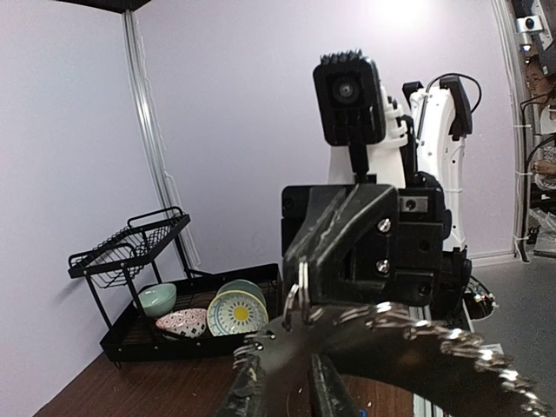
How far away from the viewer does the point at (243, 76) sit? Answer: About 0.711 m from the camera.
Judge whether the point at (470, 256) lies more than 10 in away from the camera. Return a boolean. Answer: True
